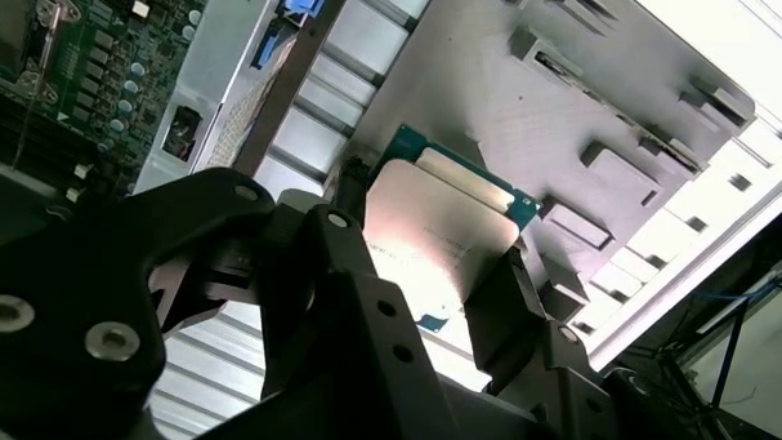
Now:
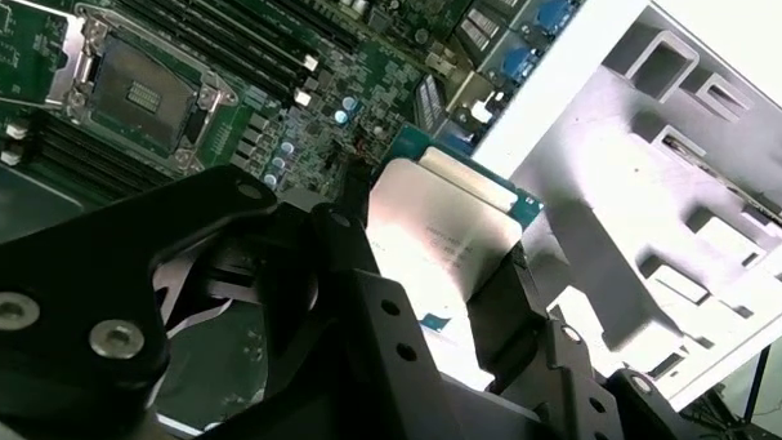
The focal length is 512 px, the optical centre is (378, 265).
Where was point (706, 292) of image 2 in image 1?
[608, 235]
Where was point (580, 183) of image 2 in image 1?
[462, 113]
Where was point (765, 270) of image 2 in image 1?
[671, 212]
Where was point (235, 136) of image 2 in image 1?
[83, 57]
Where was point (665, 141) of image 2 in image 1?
[538, 59]
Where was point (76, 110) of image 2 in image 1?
out of view
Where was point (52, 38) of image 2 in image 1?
out of view
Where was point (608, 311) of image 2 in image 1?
hidden
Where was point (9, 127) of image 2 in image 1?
out of view
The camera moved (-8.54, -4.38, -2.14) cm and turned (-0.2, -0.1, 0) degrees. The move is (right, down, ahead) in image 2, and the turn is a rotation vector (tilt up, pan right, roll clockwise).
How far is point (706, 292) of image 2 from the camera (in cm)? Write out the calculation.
Same point in image 1: (608, 235)
Lens distortion: small
With the camera's turn undone = (608, 235) rotated by (0.2, 0.1, 0) degrees = (609, 233)
Shift in x = 609 - 706 = -97 px
Pixels from centre = 609 - 378 = 231 px
Depth = (focal length × move right - pixels from centre × move ahead) / shift = (512 × (-8.54) - 231 × (-2.14)) / (-97) = (-4372.48 - (-494.34)) / (-97) = -3878.14 / (-97) = 40.0 cm
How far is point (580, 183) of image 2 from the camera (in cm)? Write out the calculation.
Same point in image 1: (462, 113)
Lens distortion: small
With the camera's turn undone = (462, 113) rotated by (0.2, 0.1, 0) degrees = (463, 111)
Shift in x = 463 - 580 = -117 px
Pixels from centre = 463 - 378 = 85 px
Depth = (focal length × move right - pixels from centre × move ahead) / shift = (512 × (-8.54) - 85 × (-2.14)) / (-117) = (-4372.48 - (-181.9)) / (-117) = -4190.58 / (-117) = 35.8 cm
